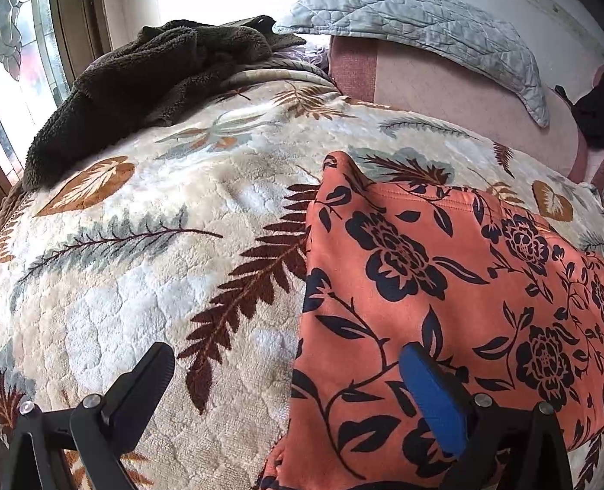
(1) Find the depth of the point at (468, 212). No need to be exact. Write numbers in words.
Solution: twenty-two centimetres
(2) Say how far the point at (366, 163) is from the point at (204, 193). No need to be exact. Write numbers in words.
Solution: nineteen centimetres
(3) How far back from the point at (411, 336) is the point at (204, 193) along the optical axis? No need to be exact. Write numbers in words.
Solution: nine centimetres
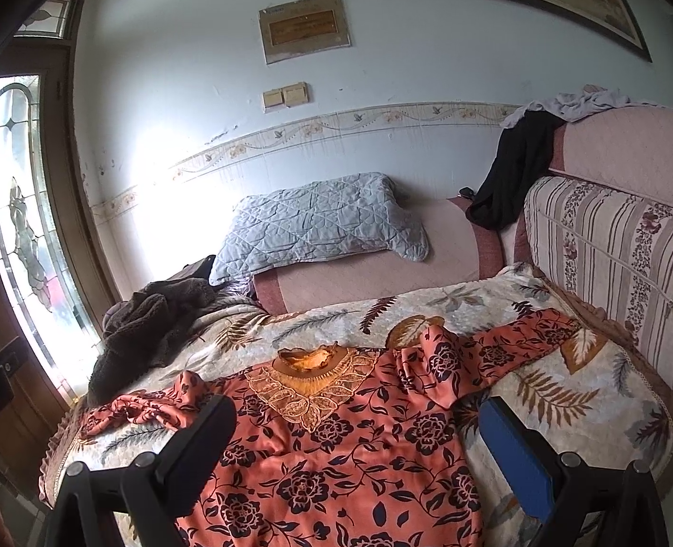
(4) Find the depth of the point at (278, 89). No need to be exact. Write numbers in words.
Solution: ninety-six centimetres
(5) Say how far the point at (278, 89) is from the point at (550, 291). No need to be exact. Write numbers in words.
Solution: one hundred seventeen centimetres
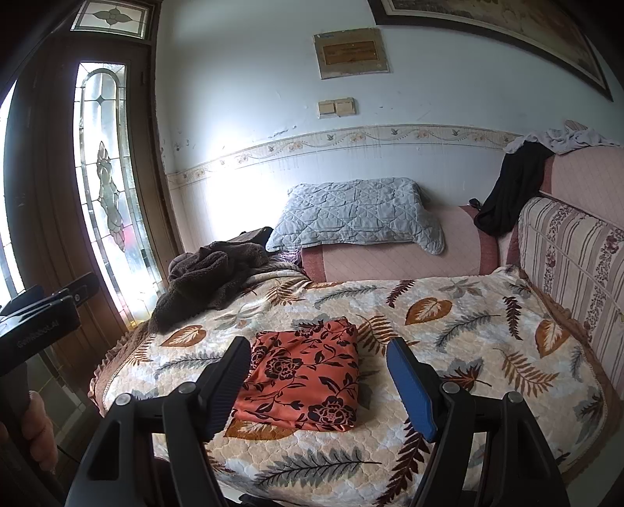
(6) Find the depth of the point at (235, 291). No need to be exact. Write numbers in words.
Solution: eighty-six centimetres
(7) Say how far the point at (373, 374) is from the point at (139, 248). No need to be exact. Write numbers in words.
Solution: one hundred twenty-seven centimetres
